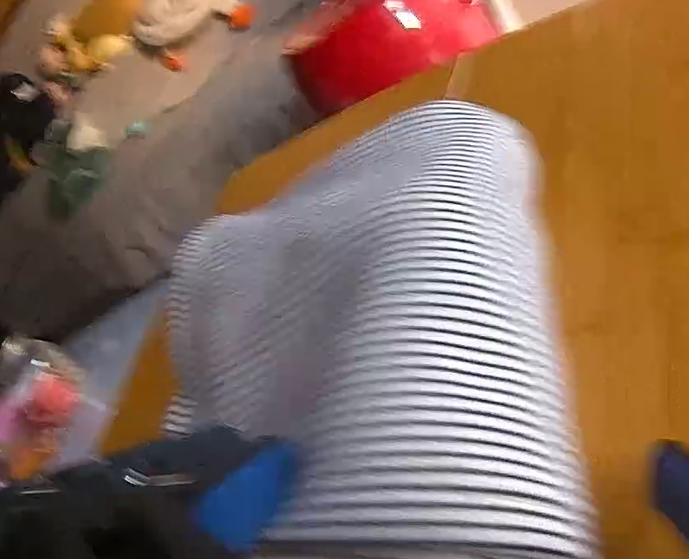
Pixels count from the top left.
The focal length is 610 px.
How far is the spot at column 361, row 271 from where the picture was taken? 184 mm
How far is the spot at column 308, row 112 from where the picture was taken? 1095 mm
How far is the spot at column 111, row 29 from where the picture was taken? 1967 mm
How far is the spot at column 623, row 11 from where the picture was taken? 329 mm
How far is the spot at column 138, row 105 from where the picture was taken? 2032 mm
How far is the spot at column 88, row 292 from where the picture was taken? 1820 mm
